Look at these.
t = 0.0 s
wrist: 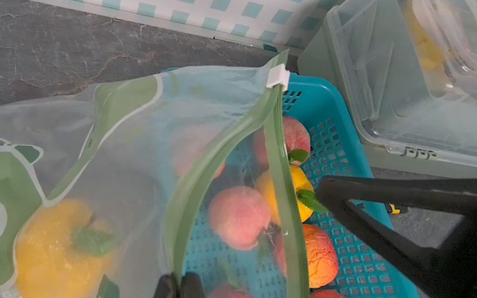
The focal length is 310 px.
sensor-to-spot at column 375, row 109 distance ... 43.4 centimetres
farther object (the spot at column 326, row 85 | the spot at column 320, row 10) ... the spot at column 320, row 10
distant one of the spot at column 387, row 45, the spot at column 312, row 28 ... the spot at column 312, row 28
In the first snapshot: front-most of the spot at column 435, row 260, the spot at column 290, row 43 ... the spot at column 435, row 260
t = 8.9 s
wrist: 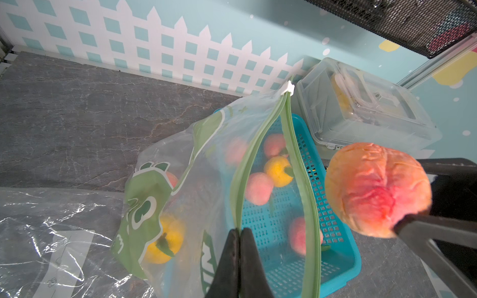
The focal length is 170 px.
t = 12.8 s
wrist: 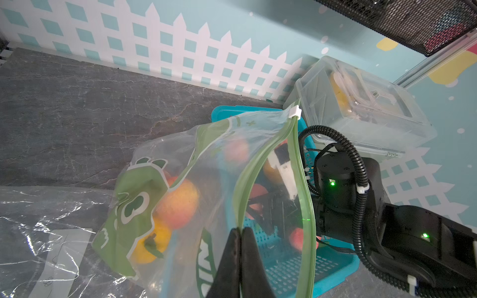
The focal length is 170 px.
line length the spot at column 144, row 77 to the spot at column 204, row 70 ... 17.0 centimetres
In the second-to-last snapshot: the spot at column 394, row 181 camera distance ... 11.0 centimetres
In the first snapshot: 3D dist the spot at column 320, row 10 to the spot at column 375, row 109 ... 23.6 centimetres
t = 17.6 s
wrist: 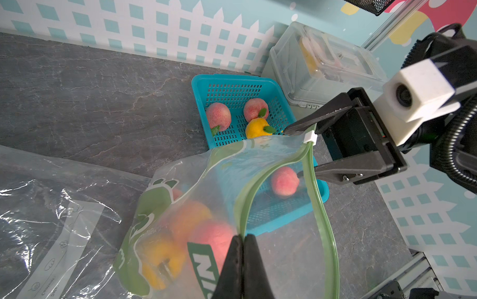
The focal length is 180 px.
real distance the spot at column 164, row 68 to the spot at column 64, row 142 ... 29.5 centimetres
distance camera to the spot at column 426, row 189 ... 58.9 centimetres
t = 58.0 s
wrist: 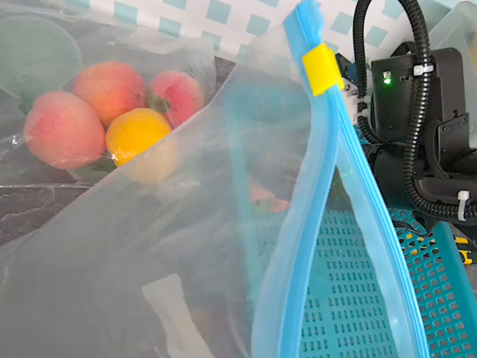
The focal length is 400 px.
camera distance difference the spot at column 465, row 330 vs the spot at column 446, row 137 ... 9.9 centimetres
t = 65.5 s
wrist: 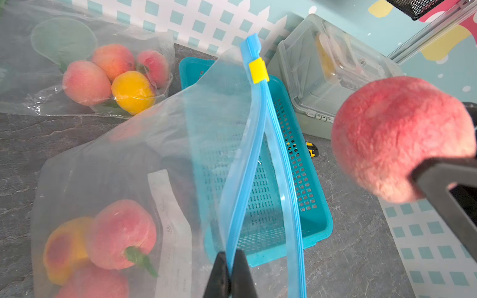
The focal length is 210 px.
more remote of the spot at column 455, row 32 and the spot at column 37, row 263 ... the spot at column 455, row 32
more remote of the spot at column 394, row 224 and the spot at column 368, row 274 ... the spot at column 394, row 224
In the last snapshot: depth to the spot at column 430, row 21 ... 67.1 centimetres
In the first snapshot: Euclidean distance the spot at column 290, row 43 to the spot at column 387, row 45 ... 23.9 centimetres
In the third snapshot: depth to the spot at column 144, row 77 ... 45.7 centimetres
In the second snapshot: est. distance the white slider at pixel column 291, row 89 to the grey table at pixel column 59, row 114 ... 46.9 centimetres
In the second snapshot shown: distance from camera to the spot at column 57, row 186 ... 30.4 centimetres
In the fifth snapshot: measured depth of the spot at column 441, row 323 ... 41.7 centimetres
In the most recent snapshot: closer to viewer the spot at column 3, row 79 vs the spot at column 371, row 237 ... the spot at column 3, row 79
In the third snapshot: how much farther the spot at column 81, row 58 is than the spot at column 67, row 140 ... 10.8 centimetres
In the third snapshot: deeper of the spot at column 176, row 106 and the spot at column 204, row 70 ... the spot at column 204, row 70
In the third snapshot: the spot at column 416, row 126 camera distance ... 49.2 centimetres
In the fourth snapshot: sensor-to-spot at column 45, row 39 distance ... 45.5 centimetres
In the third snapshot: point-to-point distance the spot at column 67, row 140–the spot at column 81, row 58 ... 24.2 centimetres
